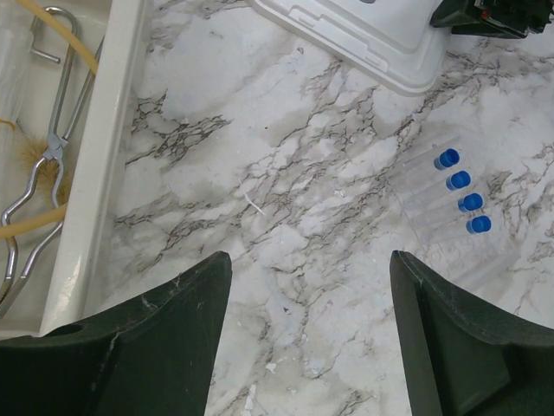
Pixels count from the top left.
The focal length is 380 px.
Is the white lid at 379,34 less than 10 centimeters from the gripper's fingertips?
no
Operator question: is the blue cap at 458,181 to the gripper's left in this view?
no
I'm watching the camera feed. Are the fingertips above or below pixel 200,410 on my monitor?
above
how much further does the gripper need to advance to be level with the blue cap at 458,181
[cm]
12
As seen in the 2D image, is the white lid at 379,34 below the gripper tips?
no
